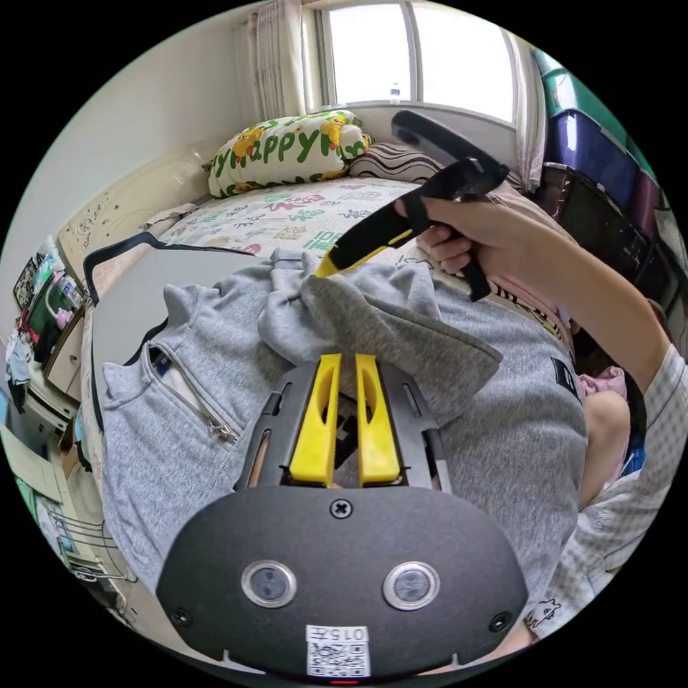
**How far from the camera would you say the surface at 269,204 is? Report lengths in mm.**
680 mm.

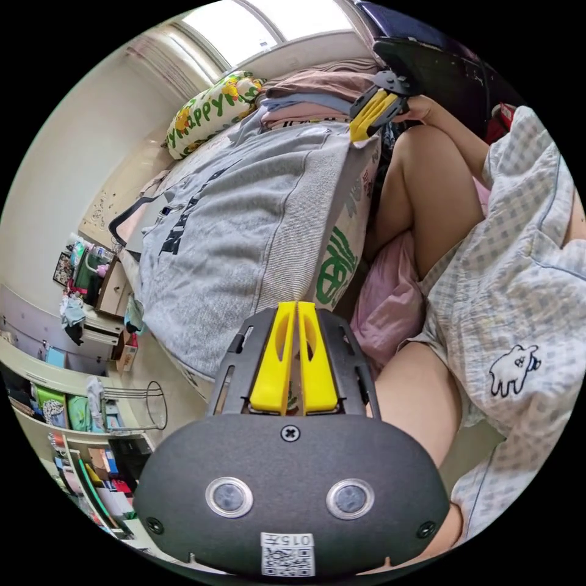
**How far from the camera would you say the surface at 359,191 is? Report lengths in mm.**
353 mm.

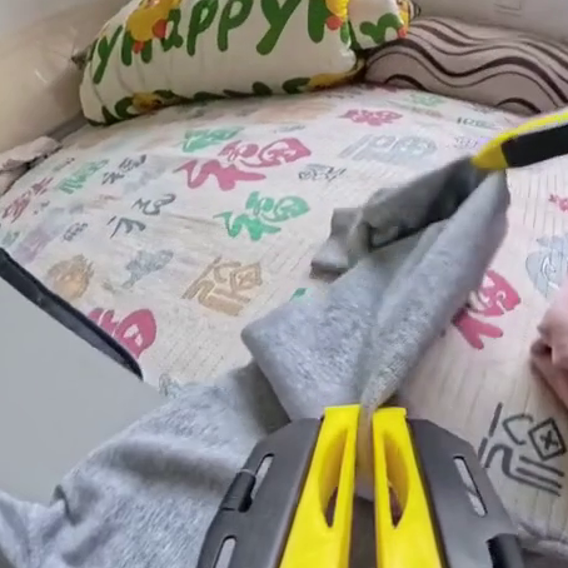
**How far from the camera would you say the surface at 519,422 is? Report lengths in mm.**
216 mm.

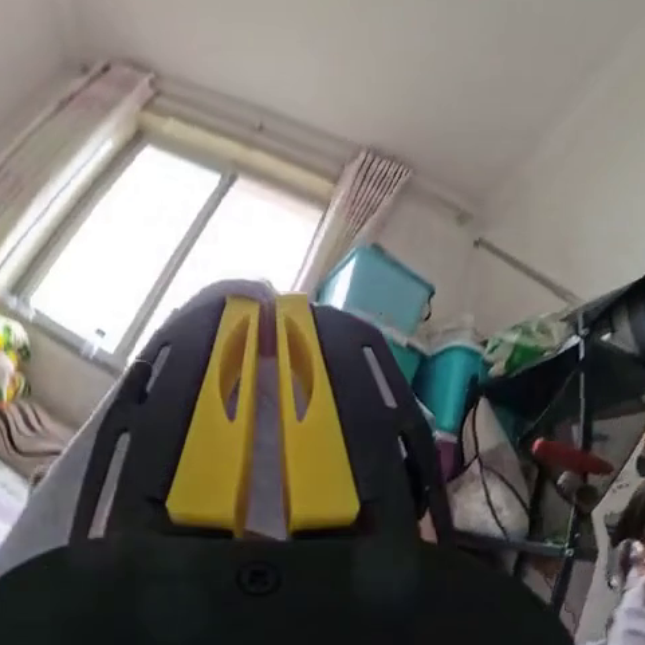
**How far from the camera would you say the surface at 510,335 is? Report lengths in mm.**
1131 mm.

